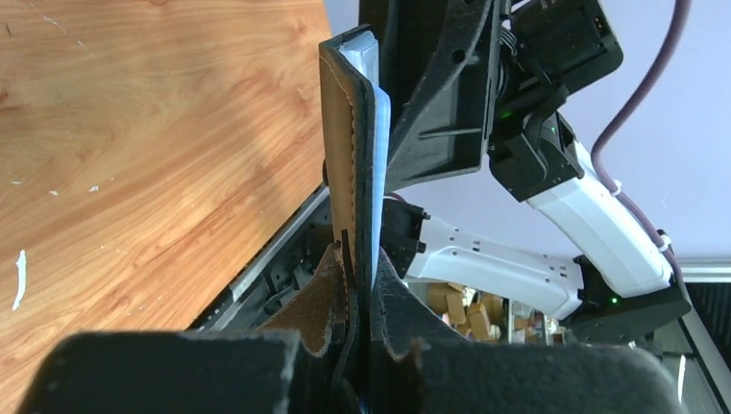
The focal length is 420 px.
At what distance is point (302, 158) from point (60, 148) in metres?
0.310

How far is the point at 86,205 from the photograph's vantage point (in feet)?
0.900

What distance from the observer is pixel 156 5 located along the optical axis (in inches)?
13.32

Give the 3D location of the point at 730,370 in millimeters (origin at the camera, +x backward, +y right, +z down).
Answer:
(-3697, 3250, 1455)

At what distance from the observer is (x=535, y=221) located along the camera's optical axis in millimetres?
760

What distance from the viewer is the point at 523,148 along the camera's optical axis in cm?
31.7

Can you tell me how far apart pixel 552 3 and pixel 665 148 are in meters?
0.507

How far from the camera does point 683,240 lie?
70.2cm

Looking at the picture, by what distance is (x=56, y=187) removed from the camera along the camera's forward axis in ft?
0.842

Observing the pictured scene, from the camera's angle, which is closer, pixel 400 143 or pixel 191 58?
pixel 400 143

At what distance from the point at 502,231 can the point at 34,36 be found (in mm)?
726

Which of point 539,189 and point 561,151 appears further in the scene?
point 539,189

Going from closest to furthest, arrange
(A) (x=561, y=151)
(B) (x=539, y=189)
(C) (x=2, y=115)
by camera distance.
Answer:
(C) (x=2, y=115), (A) (x=561, y=151), (B) (x=539, y=189)

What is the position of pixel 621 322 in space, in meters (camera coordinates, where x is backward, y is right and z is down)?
(-0.440, 0.272, 0.122)

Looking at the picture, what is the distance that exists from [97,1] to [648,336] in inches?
24.25

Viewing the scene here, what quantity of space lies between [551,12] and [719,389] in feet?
15.733

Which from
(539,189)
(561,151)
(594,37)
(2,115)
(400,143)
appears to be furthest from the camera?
(539,189)

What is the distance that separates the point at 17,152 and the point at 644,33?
0.711m

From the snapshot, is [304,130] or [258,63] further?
[304,130]

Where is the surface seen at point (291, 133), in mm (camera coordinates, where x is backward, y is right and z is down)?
(-528, -94, -94)

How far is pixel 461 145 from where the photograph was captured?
241 millimetres

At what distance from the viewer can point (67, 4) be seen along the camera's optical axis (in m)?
0.270

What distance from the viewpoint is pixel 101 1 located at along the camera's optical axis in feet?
0.958
